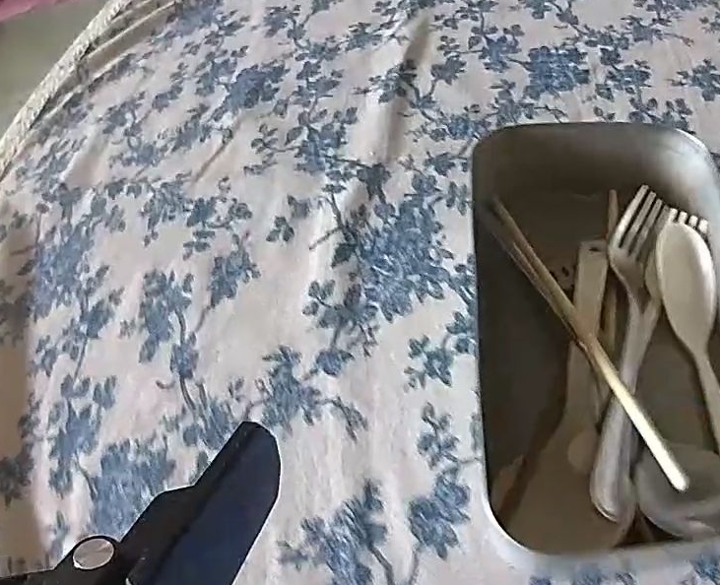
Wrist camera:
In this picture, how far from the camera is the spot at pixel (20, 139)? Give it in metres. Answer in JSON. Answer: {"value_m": 0.482}
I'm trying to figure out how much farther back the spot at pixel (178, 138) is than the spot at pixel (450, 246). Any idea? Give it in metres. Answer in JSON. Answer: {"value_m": 0.104}
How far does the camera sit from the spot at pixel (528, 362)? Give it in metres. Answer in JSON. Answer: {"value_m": 0.273}
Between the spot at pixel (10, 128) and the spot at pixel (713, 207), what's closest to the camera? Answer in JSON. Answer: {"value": "spot at pixel (713, 207)"}
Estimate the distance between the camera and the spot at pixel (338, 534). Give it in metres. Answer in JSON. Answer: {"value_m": 0.246}
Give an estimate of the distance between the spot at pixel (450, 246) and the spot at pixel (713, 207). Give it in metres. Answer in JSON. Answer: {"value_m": 0.140}
